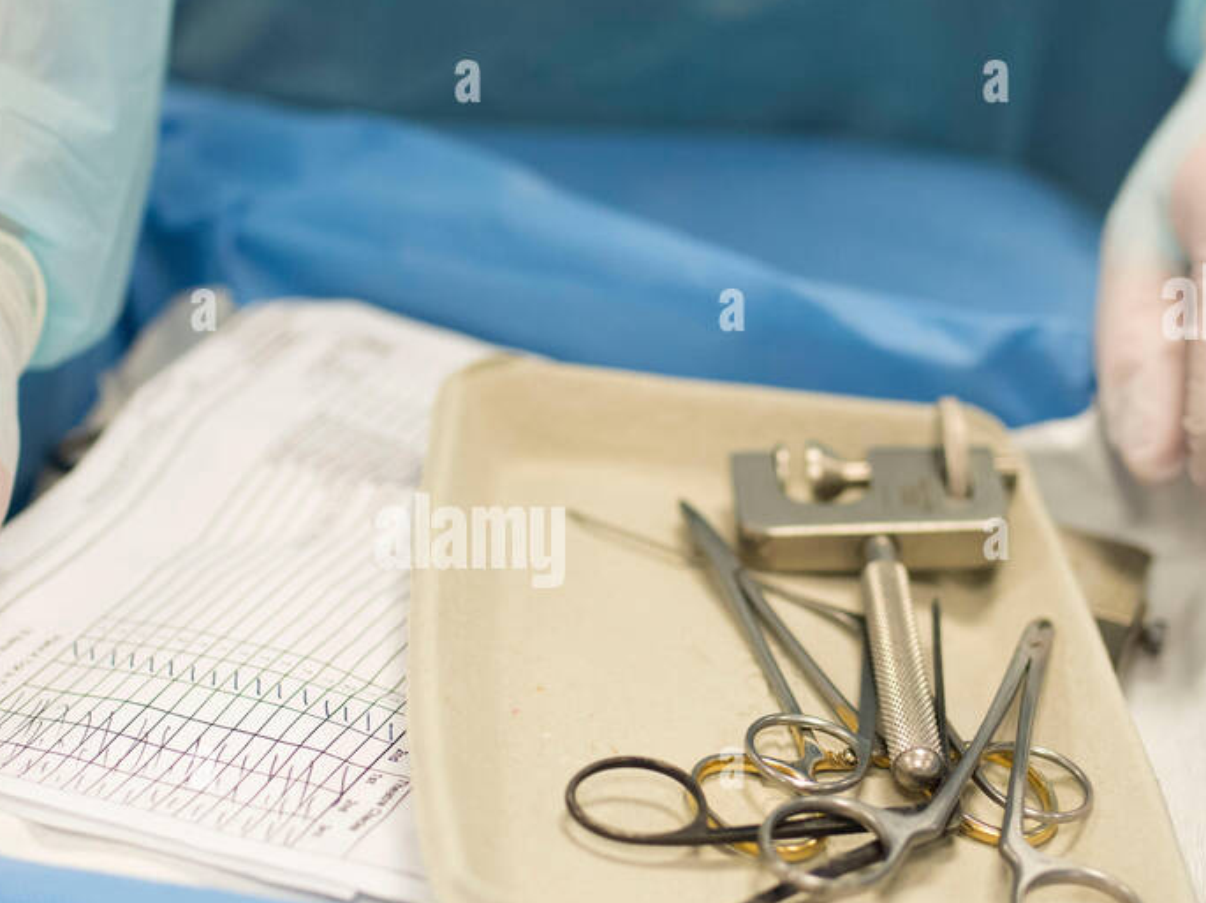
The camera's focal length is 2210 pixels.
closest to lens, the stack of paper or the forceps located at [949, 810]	the forceps
